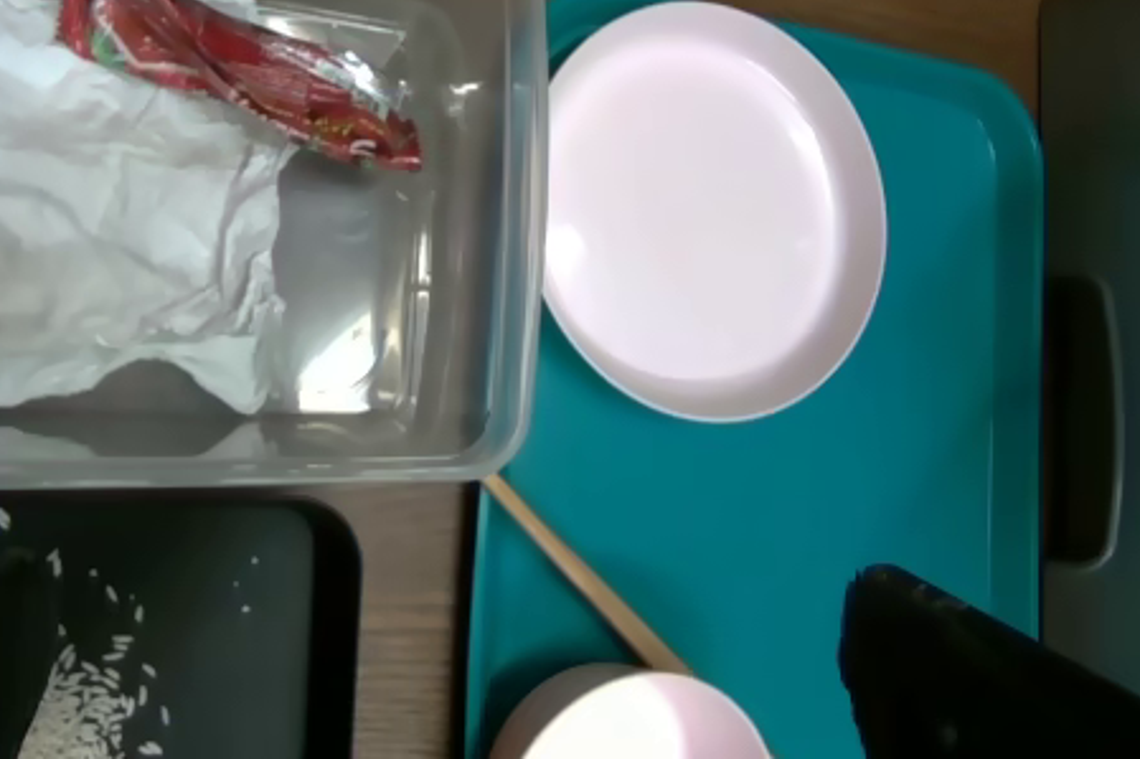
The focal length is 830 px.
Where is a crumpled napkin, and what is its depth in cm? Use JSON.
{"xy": [44, 201], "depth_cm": 27.0}
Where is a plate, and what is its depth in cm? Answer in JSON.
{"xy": [712, 209], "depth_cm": 38.3}
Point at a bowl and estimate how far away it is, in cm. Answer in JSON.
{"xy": [638, 719], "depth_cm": 33.6}
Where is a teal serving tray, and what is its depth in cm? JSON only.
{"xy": [958, 354], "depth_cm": 42.6}
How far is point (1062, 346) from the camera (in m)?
0.440
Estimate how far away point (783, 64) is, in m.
0.384
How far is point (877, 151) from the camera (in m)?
0.419
